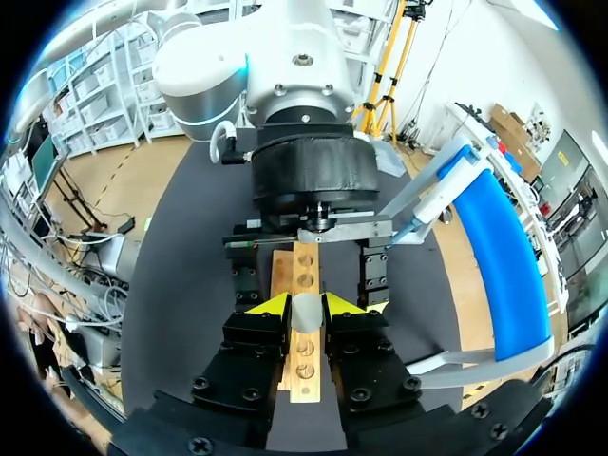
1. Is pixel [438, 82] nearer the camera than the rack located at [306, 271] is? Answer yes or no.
No.
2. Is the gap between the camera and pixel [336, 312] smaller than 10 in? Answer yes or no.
Yes.
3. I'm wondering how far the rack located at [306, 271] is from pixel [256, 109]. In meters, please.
About 0.204 m, straight-line.
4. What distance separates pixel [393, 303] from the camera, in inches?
The camera is 13.1 in from pixel [393, 303].
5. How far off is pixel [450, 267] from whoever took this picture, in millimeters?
The depth is 1307 mm.
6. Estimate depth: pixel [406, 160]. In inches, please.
Pixel [406, 160] sits about 79.8 in away.
